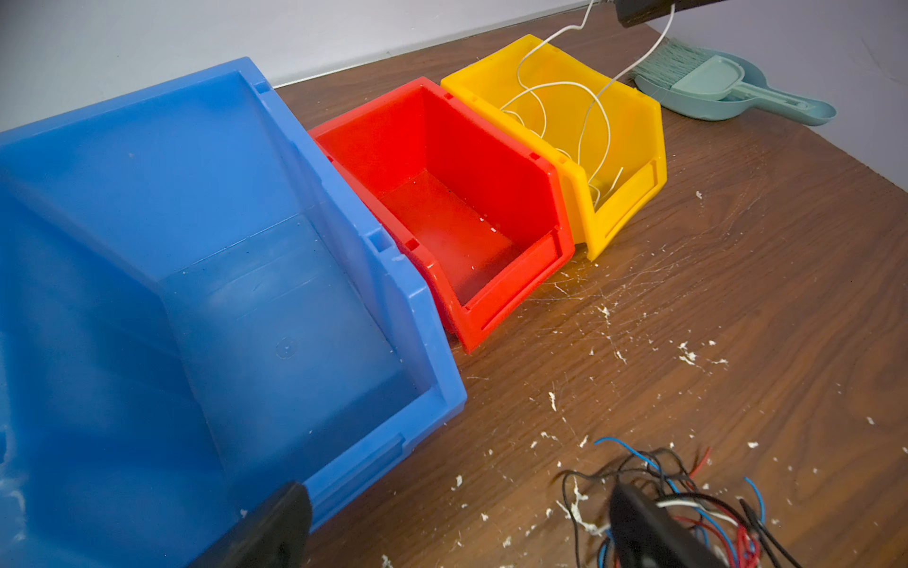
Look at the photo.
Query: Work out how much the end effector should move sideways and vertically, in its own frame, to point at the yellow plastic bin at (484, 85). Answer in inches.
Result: 1.1 right, then 5.0 up
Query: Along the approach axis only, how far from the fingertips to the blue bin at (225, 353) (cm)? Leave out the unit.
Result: 13.2
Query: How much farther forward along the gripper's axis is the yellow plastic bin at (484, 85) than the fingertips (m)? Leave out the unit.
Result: 0.288
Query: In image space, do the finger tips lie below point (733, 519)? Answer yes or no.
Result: No.
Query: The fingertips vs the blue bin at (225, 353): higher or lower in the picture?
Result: Lower.
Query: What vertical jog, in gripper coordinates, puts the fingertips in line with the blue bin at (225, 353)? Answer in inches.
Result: 1.8 down
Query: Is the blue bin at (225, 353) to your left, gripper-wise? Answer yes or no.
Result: Yes.
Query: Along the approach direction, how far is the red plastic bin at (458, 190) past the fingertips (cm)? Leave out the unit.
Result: 26.3
